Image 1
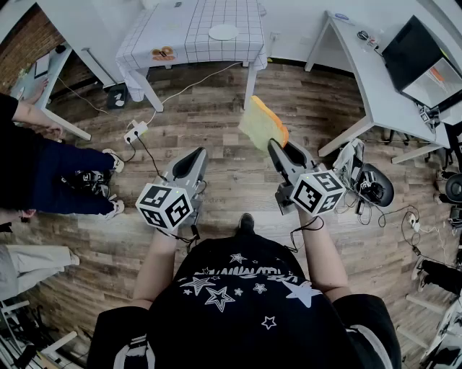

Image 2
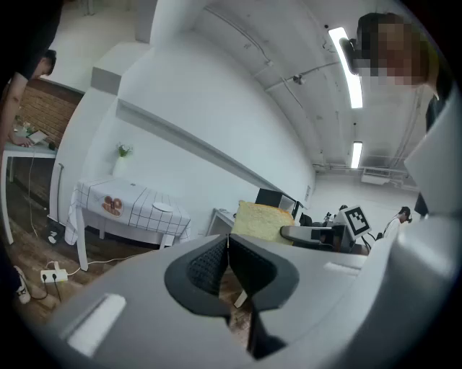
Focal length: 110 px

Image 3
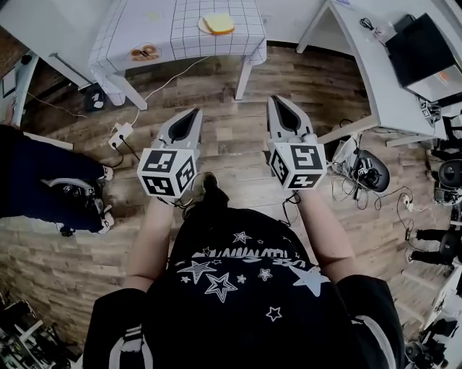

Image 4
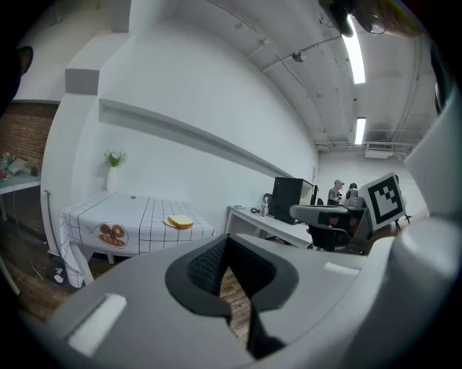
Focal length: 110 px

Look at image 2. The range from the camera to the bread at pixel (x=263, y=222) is 0.24 m.
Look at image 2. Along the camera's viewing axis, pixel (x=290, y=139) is 2.23 m out.
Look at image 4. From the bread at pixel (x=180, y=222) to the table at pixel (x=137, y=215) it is 0.25 m.
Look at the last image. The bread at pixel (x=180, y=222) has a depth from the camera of 0.52 m.
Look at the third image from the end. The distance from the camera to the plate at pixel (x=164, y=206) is 0.71 m.
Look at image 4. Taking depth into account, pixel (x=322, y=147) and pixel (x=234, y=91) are 3.88 m apart.
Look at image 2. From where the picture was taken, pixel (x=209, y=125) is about 1.16 m away.
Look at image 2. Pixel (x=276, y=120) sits 1.87 m from the camera.
